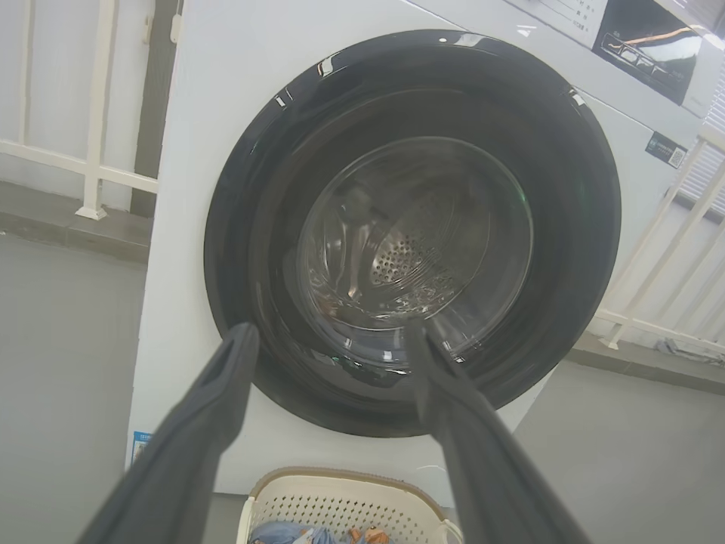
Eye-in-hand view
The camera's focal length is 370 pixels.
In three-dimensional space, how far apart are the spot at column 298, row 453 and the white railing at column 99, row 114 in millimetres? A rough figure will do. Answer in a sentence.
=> It's about 1049 mm.
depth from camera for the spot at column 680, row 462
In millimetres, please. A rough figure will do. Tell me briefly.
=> 1122 mm from the camera.
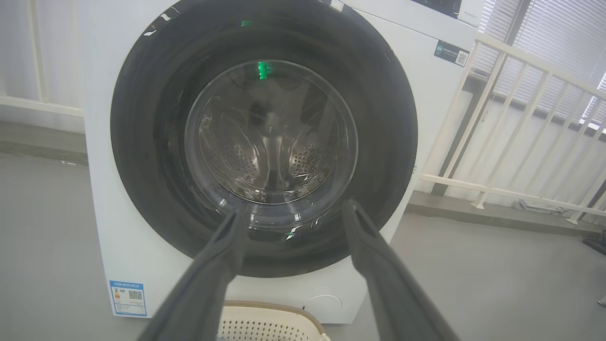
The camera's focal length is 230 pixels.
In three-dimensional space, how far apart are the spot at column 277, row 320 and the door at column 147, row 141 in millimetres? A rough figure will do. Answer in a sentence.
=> It's about 422 mm.
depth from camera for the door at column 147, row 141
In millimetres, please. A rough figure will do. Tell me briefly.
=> 334 mm from the camera.
